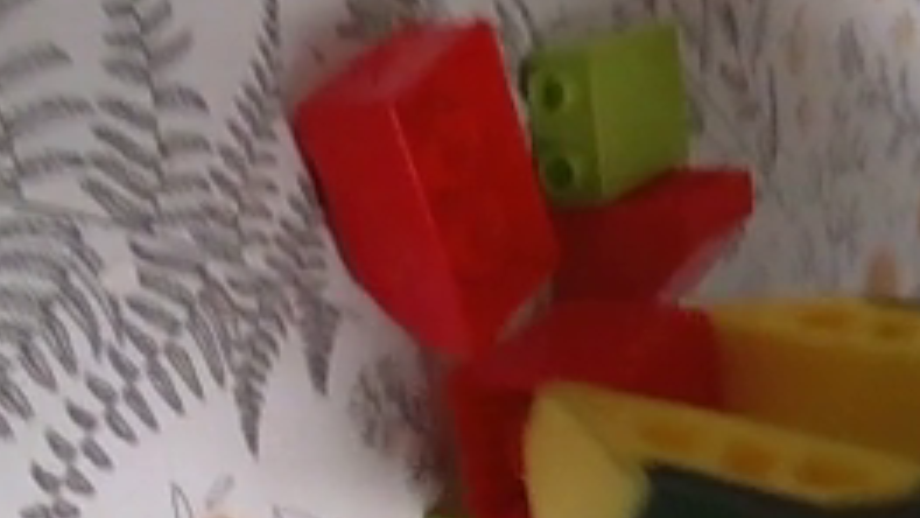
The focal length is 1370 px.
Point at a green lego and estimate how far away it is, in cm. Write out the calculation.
Pixel: (606, 99)
Edge pixels: (594, 41), (628, 191)
Size in pixels = sqrt((628 - 594)**2 + (191 - 41)**2) = 154 px
Real size ~ 3.2 cm
Distance = focal length * real size / size in pixels = 1370 * 3.2 / 154 = 28.5 cm
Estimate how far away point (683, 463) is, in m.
0.193
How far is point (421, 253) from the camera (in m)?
0.221
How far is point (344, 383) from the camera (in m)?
0.240
